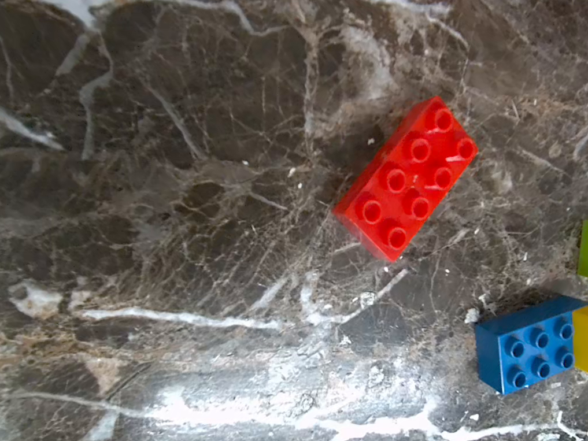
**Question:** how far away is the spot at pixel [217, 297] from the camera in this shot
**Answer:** 17.1cm

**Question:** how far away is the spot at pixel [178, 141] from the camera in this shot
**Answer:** 16.5cm

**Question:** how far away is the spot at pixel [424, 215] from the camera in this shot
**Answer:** 16.4cm

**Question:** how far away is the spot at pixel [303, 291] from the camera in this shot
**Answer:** 18.0cm

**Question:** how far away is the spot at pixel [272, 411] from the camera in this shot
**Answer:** 17.9cm

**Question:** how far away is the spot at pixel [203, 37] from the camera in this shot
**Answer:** 16.6cm

